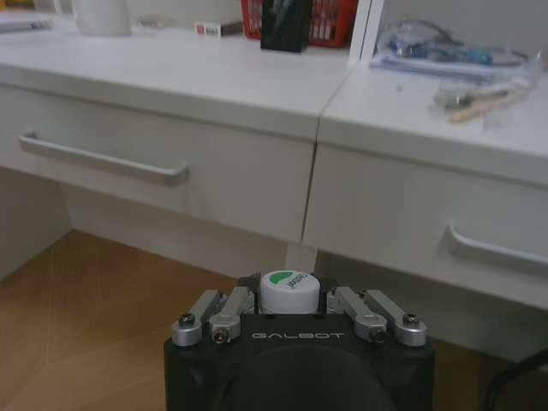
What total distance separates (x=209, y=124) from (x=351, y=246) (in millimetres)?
195

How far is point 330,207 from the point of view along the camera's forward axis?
34.2cm

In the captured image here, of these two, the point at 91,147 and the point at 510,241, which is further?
the point at 91,147

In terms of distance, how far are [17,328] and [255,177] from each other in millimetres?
943

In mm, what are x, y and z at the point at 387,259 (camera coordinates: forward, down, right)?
(351, 54, 123)

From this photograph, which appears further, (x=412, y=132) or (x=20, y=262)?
(x=20, y=262)

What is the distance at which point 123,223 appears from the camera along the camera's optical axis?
45.50 inches

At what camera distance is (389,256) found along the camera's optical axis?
1.139 ft

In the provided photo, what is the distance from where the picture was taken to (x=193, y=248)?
1.11 meters

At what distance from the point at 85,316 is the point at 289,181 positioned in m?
0.90

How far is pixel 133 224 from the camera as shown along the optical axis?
114.7cm

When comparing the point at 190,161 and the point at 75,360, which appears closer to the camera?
the point at 190,161

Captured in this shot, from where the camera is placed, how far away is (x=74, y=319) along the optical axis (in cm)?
94.8

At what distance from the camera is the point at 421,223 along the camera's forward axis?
32.1cm

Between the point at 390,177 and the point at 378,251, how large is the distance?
83 mm

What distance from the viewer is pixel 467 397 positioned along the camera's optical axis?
33.12 inches

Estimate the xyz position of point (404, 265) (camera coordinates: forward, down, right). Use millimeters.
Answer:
(348, 60, 140)

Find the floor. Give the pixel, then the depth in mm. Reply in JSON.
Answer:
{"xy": [112, 318], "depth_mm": 962}

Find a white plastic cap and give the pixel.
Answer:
[290,290]
